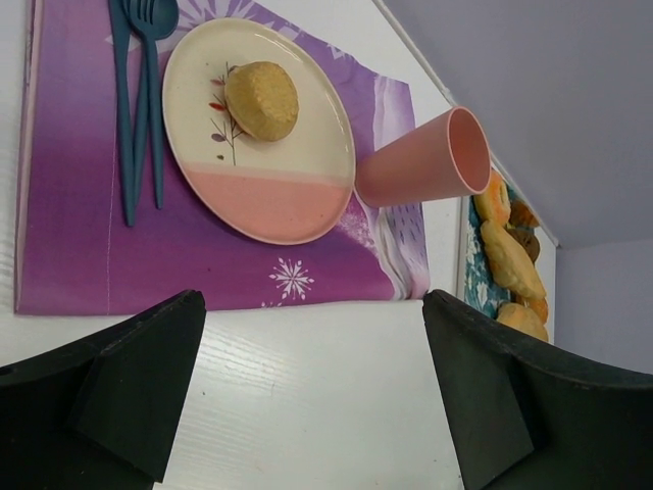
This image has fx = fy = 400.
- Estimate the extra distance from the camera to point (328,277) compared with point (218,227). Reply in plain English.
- About 6 centimeters further away.
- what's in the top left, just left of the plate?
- teal cutlery
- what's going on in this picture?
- a gripper is over a white table with a purple snowflake placemat, a plate holding a bread-like piece of food, teal cutlery, a pink cup and a tray of assorted food off to the right.
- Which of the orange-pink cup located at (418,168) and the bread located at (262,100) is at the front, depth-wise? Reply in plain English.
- It looks like the bread is nearer.
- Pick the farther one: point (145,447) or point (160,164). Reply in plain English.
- My answer is point (160,164).
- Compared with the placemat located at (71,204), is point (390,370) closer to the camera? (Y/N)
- N
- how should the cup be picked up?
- grip it gently around its sides and keep it upright.
